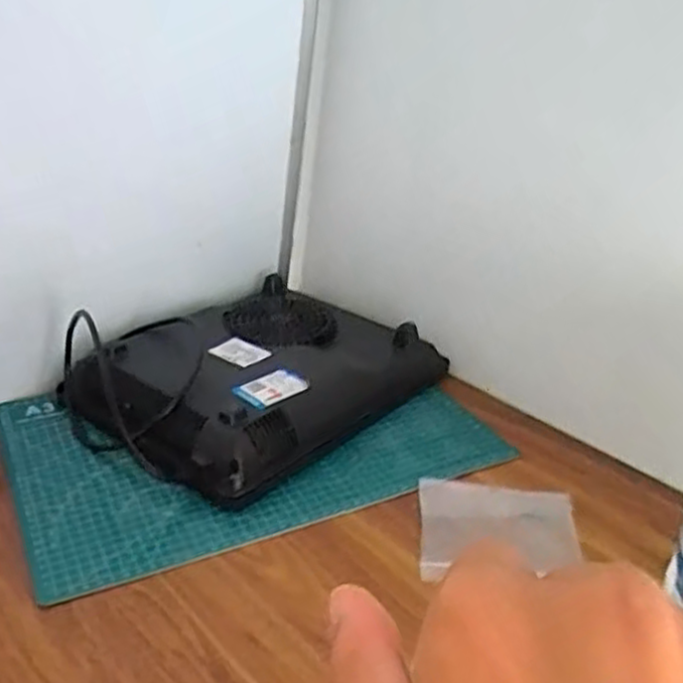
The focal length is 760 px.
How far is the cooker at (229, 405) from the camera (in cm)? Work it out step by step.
Opposite edges: (73, 432), (449, 361)
Real size ≈ 40.1 cm
Apparent size = √((449 − 73)² + (432 − 361)²) = 383 px
Depth = focal length × real size / apparent size = 760 × 40.1 / 383 = 79.6 cm
